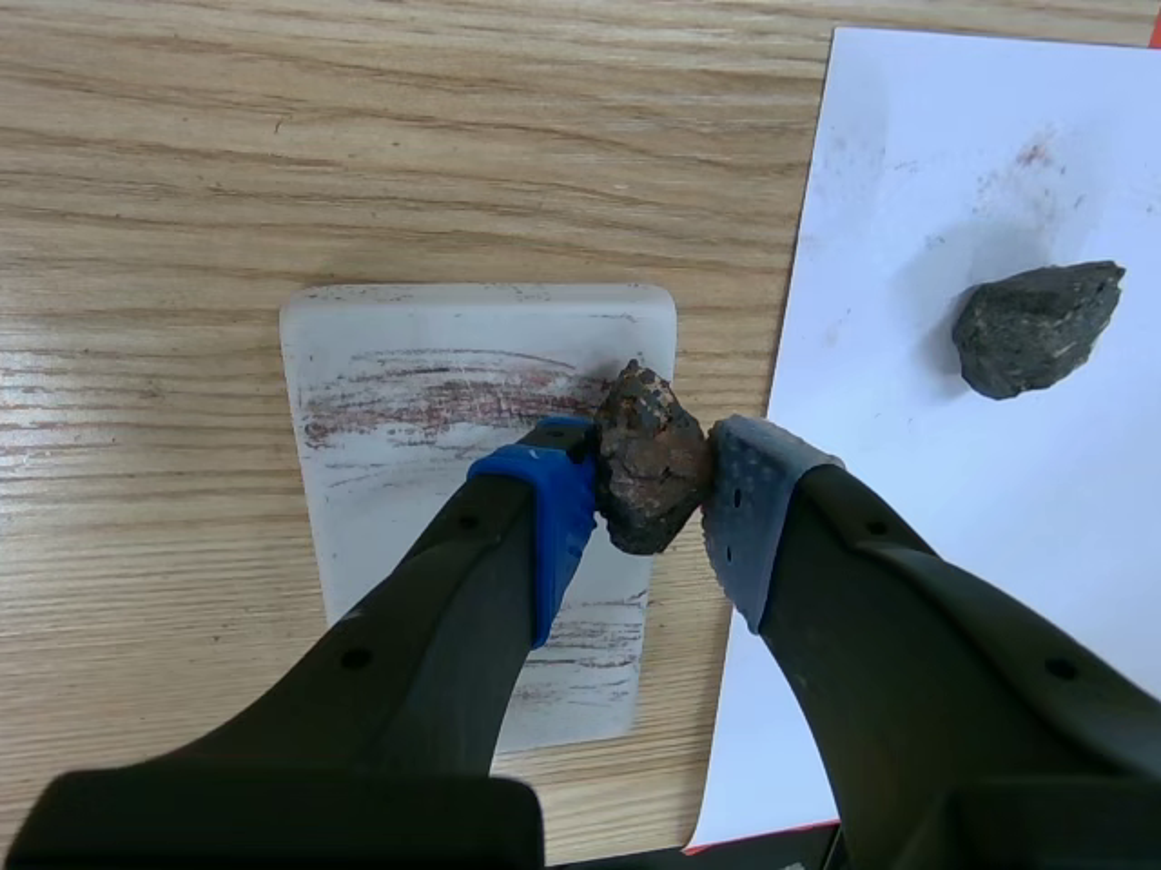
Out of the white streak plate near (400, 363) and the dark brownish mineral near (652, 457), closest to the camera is the white streak plate.
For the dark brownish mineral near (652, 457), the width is 23 mm.
